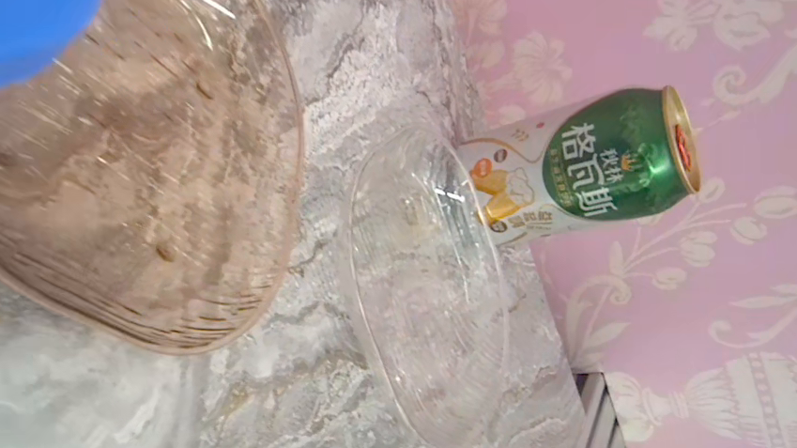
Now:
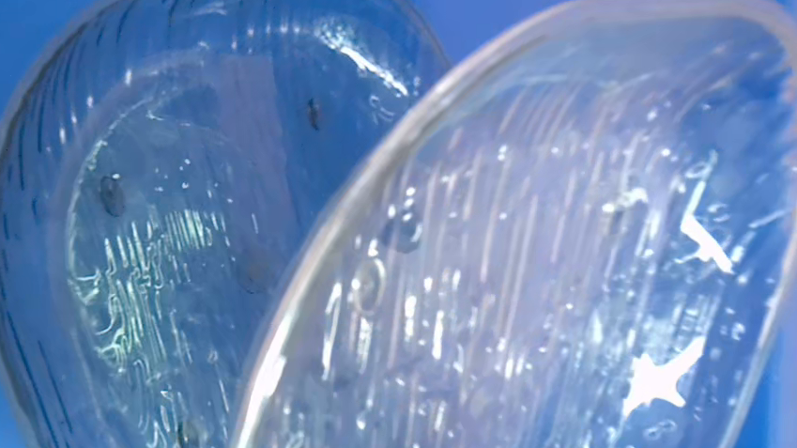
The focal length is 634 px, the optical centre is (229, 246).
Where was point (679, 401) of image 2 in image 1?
out of view
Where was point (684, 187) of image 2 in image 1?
out of view
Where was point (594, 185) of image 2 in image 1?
out of view
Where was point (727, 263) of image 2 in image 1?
out of view
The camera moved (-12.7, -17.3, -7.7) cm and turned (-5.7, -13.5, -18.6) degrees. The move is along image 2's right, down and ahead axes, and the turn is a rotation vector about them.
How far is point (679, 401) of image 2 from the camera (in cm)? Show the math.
Same point in image 1: out of view, so can't triangulate
Depth by eye ≈ 15.6 cm
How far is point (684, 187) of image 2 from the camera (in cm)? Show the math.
Same point in image 1: out of view, so can't triangulate
Depth by eye ≈ 14.1 cm
